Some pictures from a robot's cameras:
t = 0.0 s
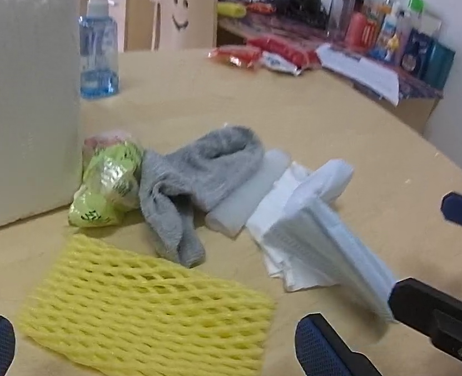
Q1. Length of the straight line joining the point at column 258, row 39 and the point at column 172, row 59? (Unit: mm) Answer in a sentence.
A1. The distance from the point at column 258, row 39 to the point at column 172, row 59 is 202 millimetres.

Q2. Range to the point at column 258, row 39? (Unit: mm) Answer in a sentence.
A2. In camera coordinates, the point at column 258, row 39 has a depth of 598 millimetres.

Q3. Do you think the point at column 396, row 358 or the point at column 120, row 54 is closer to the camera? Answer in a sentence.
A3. Measured from the camera, the closer of the point at column 396, row 358 and the point at column 120, row 54 is the point at column 396, row 358.

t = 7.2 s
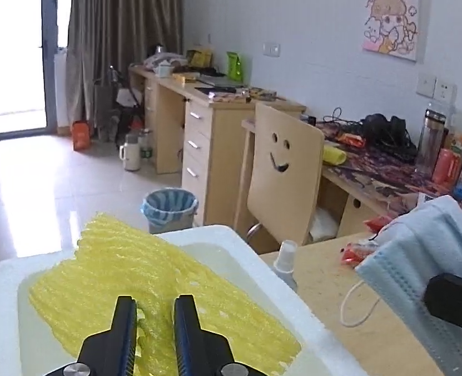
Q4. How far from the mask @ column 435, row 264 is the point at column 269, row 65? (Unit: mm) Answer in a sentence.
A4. The 3D distance between the point at column 269, row 65 and the mask @ column 435, row 264 comes to 2111 millimetres.

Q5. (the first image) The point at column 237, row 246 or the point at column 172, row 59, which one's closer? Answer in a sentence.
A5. Measured from the camera, the closer of the point at column 172, row 59 and the point at column 237, row 246 is the point at column 237, row 246.

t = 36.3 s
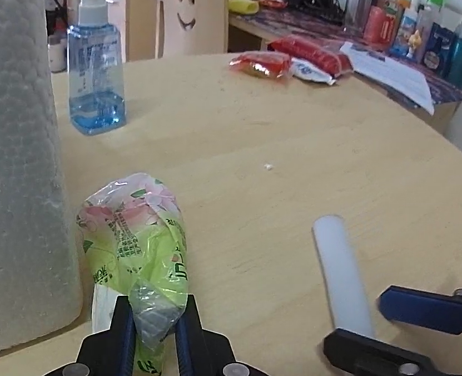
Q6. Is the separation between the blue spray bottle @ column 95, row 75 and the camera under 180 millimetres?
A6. no

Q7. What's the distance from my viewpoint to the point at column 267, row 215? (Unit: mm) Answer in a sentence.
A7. Seen from the camera, the point at column 267, row 215 lies at a depth of 218 millimetres.

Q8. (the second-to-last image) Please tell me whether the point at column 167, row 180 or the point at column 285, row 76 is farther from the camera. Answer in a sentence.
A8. Of the two, the point at column 167, row 180 and the point at column 285, row 76, the farther is the point at column 167, row 180.

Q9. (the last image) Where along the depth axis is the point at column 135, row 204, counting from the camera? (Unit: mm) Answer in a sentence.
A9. The distance from the camera to the point at column 135, row 204 comes out to 132 millimetres.

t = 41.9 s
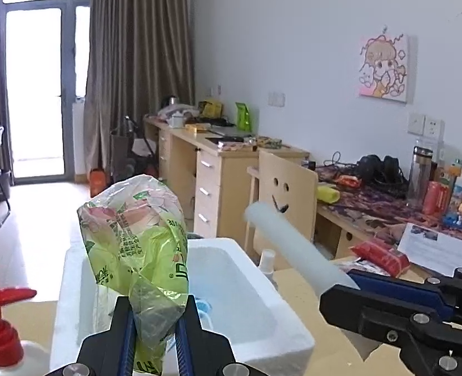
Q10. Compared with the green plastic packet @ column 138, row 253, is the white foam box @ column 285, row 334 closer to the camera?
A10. no

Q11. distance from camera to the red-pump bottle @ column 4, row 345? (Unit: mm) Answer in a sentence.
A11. The camera sees the red-pump bottle @ column 4, row 345 at a depth of 160 millimetres.

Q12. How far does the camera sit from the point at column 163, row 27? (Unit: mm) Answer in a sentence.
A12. In this image, the depth of the point at column 163, row 27 is roughly 3311 millimetres.

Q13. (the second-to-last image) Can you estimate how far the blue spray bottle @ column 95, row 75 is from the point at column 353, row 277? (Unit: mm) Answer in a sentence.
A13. The estimated distance from the blue spray bottle @ column 95, row 75 to the point at column 353, row 277 is 223 millimetres.

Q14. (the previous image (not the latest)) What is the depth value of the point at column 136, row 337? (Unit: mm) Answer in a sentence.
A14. From the lens, the point at column 136, row 337 is about 101 millimetres away.

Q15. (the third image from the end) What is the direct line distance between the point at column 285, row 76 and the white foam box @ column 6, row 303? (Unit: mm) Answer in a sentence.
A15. Measured in 3D, the distance from the point at column 285, row 76 to the white foam box @ column 6, row 303 is 1968 millimetres.

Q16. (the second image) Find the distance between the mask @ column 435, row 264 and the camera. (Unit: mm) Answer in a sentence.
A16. The camera is separated from the mask @ column 435, row 264 by 107 millimetres.

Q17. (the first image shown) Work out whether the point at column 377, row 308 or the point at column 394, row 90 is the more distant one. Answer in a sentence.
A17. Between the point at column 377, row 308 and the point at column 394, row 90, the one lying at greater depth is the point at column 394, row 90.

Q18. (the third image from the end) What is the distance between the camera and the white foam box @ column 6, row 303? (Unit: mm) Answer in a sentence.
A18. Looking through the camera, the white foam box @ column 6, row 303 is about 150 millimetres away.

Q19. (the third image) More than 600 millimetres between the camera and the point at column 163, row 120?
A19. no

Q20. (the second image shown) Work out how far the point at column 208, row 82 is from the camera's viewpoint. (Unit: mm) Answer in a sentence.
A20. The point at column 208, row 82 is at a depth of 2123 millimetres.

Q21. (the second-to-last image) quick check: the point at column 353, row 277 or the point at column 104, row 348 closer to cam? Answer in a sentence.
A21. Of the two, the point at column 353, row 277 and the point at column 104, row 348, the one nearest the camera is the point at column 104, row 348.

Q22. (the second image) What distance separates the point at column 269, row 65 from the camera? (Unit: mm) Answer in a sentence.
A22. The depth of the point at column 269, row 65 is 2058 millimetres.

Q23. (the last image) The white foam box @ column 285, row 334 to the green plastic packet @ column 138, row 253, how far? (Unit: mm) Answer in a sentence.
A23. The straight-line distance between the white foam box @ column 285, row 334 and the green plastic packet @ column 138, row 253 is 151 millimetres.

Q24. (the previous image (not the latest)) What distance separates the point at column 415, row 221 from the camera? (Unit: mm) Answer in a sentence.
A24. The distance from the camera to the point at column 415, row 221 comes out to 248 millimetres.

